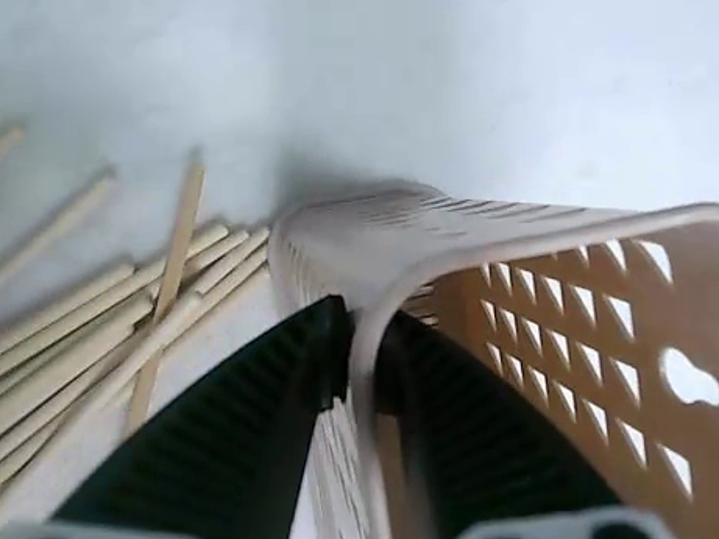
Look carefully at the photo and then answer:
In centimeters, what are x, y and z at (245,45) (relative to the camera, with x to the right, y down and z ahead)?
(-3.9, -7.8, 24.3)

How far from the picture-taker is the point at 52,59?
231mm

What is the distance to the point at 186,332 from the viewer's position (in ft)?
0.824

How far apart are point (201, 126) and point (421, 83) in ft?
0.267

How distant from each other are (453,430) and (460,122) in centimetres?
18.2

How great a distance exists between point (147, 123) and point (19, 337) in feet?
0.268

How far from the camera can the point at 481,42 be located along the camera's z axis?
10.30 inches

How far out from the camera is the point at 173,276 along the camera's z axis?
0.803ft

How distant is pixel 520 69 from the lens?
26.6 cm

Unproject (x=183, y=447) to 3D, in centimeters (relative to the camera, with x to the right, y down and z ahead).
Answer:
(-2.3, 2.4, 9.7)

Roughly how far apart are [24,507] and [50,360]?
0.170 ft

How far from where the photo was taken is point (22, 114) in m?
0.231

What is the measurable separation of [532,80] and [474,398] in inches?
7.52

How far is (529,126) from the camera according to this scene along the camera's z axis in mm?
270

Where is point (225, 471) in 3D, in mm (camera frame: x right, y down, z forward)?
(-17, 26, 93)

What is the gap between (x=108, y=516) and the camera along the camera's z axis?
3.36 inches

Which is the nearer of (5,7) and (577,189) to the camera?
(5,7)

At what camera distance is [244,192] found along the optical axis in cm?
24.9

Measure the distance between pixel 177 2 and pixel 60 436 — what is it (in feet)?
0.499
